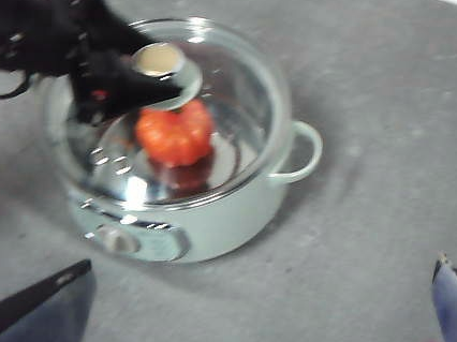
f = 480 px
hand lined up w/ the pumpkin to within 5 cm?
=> no
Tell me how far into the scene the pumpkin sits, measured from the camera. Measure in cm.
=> 49.3 cm
